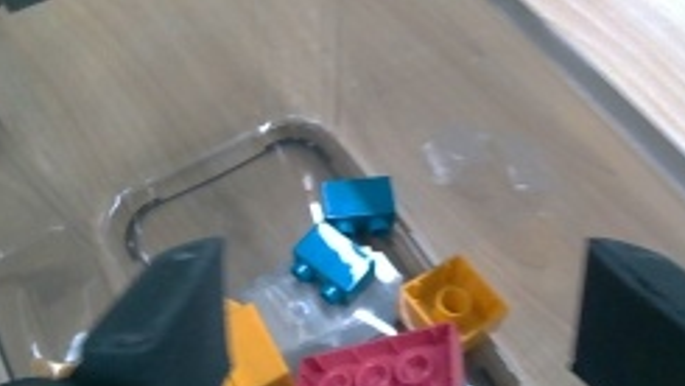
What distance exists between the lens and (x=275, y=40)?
0.285 meters

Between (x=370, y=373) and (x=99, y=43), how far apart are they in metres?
0.166

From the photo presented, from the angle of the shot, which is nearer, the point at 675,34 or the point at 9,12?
the point at 9,12

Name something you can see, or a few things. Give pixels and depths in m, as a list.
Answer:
- red flat brick [378, 379]: 0.216 m
- orange-yellow brick [253, 359]: 0.228 m
- orange brick [451, 297]: 0.241 m

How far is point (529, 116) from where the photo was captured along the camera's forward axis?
0.184 metres

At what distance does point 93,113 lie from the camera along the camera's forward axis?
0.269m

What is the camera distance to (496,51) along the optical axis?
18.2cm

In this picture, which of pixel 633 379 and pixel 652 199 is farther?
pixel 652 199

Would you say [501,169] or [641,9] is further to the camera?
[641,9]

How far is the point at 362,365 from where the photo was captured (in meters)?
0.219

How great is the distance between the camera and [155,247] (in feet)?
0.913

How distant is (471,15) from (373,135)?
0.113 m

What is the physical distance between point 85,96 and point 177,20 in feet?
0.164

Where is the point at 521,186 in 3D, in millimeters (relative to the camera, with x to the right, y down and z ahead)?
(62, -2, 210)

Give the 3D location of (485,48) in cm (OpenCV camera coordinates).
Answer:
(4.3, -4.3, 18.7)

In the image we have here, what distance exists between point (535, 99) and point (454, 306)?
0.098 m

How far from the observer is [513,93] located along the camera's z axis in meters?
0.185

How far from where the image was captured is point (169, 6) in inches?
9.92
